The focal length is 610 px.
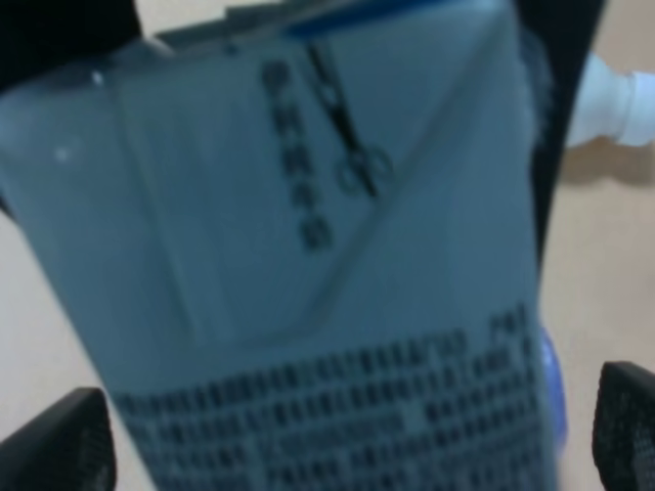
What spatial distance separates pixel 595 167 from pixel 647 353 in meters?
0.113

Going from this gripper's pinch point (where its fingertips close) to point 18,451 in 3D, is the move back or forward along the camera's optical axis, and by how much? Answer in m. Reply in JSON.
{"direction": "back", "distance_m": 0.031}

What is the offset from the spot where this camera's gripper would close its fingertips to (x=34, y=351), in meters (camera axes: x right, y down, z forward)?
(-0.160, 0.024, 0.213)

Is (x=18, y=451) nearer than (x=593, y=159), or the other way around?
(x=18, y=451)

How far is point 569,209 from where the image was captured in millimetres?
363

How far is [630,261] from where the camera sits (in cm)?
34.8

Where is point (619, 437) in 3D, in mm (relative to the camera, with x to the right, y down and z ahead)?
(53, 34, 111)

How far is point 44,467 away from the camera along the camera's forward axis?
8.5 cm

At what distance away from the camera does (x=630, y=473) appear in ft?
0.355

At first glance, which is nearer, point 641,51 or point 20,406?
point 20,406

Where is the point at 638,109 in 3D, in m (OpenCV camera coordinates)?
(0.162, -0.072, 0.323)

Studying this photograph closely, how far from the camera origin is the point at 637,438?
106 mm

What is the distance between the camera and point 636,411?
0.346 ft

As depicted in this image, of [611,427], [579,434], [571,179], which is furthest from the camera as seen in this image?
[571,179]

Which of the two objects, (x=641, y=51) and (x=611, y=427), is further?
(x=641, y=51)

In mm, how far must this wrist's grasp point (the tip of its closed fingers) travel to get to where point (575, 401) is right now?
236

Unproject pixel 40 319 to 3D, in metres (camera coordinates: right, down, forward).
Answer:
(-0.156, 0.038, 0.341)

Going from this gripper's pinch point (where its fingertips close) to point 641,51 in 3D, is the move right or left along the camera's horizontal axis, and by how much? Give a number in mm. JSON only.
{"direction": "right", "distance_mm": 198}

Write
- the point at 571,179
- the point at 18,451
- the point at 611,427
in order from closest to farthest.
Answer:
the point at 18,451 < the point at 611,427 < the point at 571,179

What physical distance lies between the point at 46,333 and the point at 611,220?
323mm

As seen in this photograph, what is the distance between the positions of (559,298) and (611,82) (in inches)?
4.55

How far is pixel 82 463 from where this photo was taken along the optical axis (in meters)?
0.092

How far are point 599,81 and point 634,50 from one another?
10.8 cm

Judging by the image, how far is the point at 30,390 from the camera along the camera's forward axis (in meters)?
0.323

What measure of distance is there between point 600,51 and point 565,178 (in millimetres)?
93

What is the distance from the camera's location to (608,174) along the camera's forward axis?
0.370 m
